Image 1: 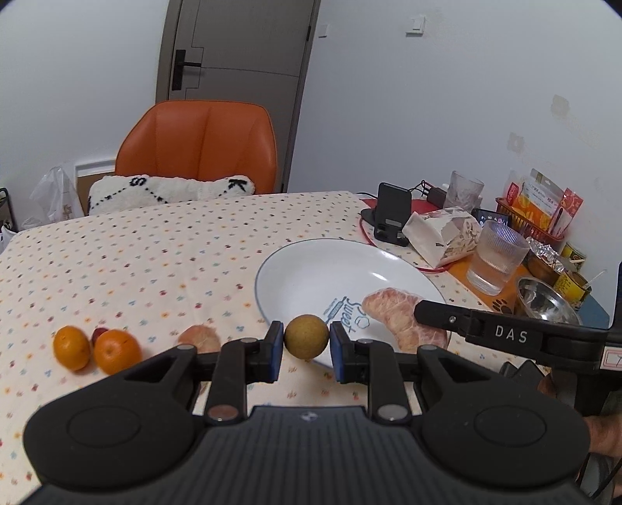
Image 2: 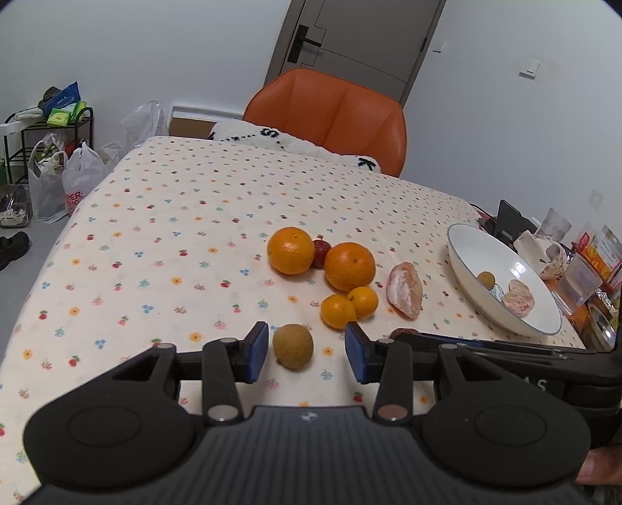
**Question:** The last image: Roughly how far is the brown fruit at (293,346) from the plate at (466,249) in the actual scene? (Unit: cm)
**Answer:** 31.4

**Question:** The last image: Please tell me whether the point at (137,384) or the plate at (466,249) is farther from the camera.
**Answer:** plate at (466,249)

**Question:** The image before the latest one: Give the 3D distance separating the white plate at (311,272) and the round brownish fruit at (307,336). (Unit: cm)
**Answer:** 20.1

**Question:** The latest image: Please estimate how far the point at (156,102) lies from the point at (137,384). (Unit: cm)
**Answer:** 156.4

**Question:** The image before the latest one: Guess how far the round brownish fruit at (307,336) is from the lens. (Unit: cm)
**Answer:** 14.2

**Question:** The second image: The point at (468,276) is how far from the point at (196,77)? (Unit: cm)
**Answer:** 164.3

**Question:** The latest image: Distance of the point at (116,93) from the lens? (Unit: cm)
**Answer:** 117.7

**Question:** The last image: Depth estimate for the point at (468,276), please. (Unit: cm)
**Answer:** 27.3

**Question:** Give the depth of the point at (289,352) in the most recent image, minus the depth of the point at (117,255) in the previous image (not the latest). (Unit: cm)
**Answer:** -16.2

